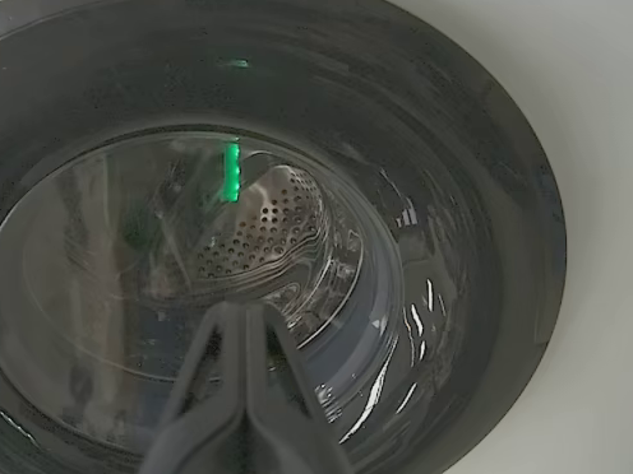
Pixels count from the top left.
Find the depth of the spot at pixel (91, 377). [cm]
Around 47.2 centimetres.
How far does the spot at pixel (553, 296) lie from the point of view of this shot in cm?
Around 42.1 centimetres.
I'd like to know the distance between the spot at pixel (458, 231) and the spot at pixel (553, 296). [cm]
Around 8.4 centimetres.
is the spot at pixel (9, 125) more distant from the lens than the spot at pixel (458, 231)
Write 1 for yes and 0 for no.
0
